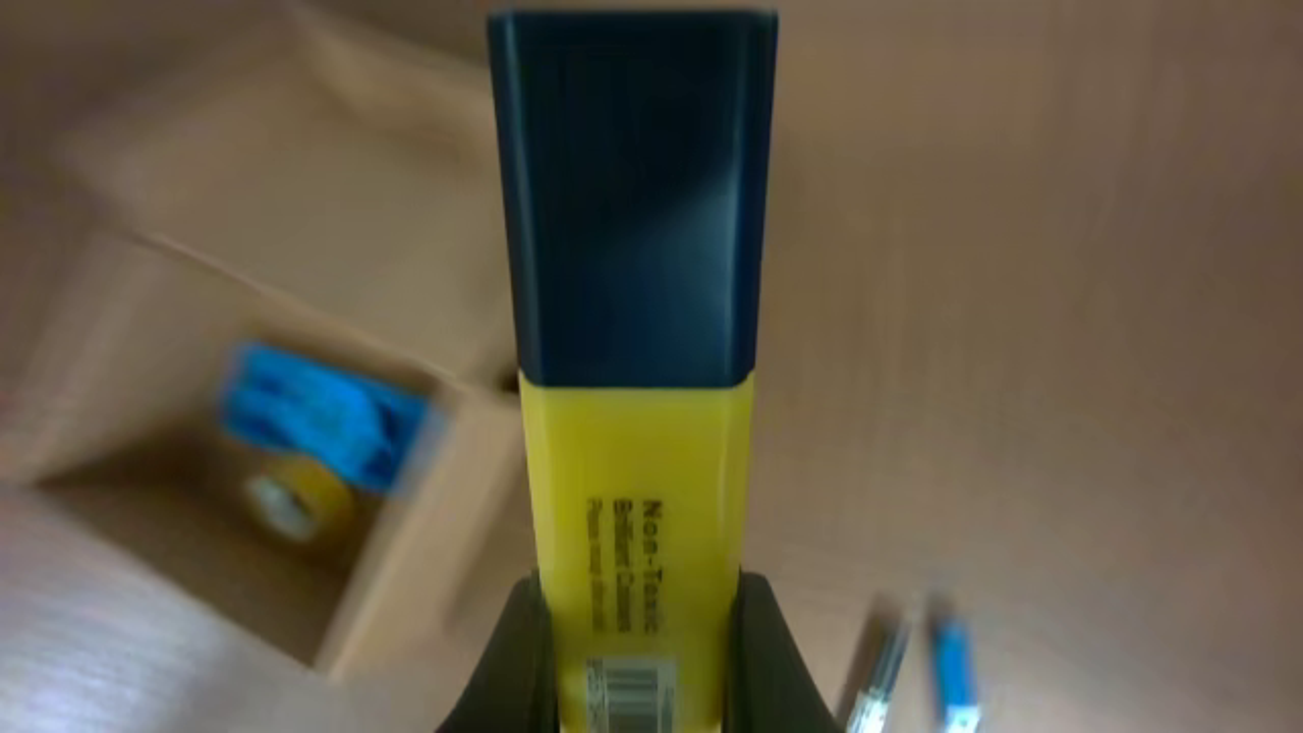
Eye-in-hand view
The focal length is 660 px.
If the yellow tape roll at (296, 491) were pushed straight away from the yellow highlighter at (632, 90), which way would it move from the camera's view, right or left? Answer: left
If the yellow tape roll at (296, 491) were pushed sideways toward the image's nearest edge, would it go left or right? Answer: left
